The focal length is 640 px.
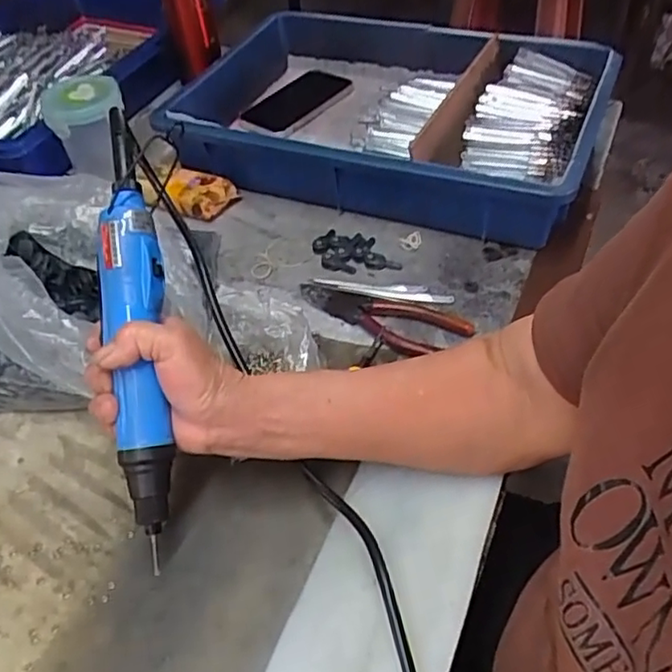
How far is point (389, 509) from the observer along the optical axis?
40.9 cm

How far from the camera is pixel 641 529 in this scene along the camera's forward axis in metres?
0.265

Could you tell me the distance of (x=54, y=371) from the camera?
46.6cm

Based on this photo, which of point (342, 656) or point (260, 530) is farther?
point (260, 530)

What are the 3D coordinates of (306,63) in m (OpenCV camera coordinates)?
(-0.035, -0.324, 0.755)

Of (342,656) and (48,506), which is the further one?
(48,506)

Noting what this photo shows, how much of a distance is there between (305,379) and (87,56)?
54.0 cm

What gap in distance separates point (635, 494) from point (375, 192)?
1.274ft

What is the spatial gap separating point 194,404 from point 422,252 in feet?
0.934

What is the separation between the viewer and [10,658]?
1.242 ft

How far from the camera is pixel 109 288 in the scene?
39.7cm

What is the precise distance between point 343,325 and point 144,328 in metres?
0.197

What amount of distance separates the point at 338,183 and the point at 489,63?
20.8cm

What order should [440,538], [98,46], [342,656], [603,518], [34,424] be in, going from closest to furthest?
[603,518]
[342,656]
[440,538]
[34,424]
[98,46]

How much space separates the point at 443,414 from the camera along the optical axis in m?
0.390

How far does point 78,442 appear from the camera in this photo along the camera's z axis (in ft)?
1.570

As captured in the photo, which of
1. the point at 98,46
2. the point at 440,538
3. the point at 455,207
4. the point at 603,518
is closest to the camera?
the point at 603,518

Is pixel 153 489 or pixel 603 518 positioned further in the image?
pixel 153 489

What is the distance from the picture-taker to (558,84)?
2.048 ft

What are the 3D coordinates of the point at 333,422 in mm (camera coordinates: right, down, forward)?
(-1, 54, 396)

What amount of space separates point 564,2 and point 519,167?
0.965 metres

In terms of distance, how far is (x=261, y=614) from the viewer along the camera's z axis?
0.380 meters

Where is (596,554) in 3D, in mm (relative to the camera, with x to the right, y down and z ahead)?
(116, 97, 283)
